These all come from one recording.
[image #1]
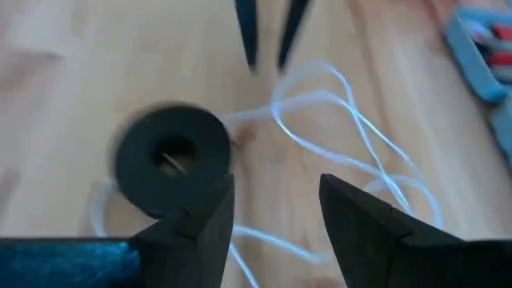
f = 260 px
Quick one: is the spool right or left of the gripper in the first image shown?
left
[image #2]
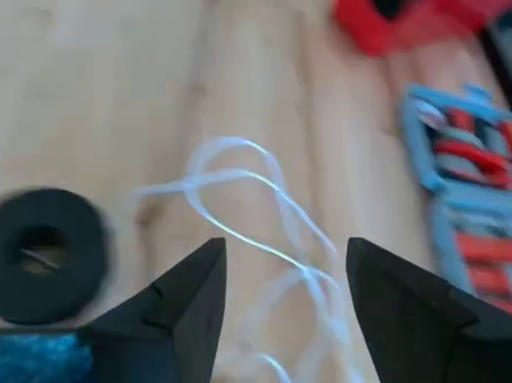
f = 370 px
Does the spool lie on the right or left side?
left
